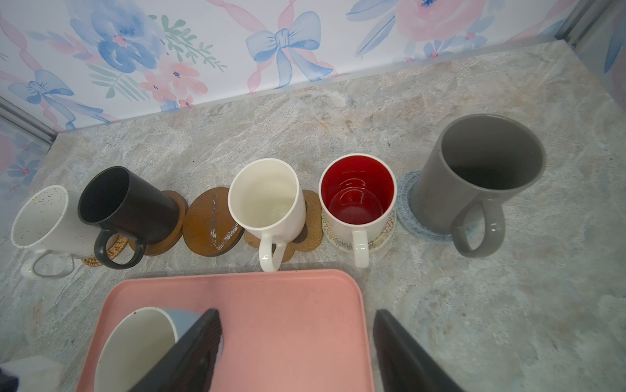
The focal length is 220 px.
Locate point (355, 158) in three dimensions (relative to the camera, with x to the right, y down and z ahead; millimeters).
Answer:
(70, -43, 268)

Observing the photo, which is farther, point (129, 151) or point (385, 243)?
point (129, 151)

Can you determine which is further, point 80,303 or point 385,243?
point 80,303

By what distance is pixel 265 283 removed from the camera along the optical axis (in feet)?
1.018

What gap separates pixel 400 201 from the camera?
1.040ft

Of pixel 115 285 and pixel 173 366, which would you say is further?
pixel 115 285

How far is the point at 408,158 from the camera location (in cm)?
35.1

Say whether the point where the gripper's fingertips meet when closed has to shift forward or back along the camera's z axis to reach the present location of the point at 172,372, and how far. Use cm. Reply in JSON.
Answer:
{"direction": "back", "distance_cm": 3.2}

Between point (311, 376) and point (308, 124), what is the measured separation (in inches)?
14.39

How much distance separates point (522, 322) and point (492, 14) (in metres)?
0.453

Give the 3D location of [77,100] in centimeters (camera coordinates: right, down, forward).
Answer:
(-52.9, -21.3, 52.4)

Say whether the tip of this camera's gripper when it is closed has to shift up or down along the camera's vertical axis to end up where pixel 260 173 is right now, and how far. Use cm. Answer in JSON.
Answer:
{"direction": "up", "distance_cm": 7.8}

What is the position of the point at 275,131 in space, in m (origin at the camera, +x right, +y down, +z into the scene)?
(-0.047, -0.120, 0.434)

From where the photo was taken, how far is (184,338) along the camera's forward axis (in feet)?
0.250

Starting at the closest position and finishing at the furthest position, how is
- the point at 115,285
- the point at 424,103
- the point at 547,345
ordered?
the point at 547,345 → the point at 115,285 → the point at 424,103

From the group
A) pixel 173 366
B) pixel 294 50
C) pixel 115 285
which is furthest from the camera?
pixel 294 50

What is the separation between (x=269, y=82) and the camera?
483mm

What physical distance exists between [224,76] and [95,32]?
8.95 inches

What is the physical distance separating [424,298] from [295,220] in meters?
0.182

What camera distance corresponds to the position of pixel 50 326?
1.157 ft

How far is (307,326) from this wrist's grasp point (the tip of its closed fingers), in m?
0.209

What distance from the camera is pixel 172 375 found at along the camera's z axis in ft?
0.203

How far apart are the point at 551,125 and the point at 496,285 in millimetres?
249

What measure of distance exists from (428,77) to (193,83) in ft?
1.585

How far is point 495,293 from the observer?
0.836 ft

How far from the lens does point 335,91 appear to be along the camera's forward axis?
0.445 metres

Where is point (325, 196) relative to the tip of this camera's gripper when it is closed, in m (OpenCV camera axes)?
(0.033, -0.050, 0.180)
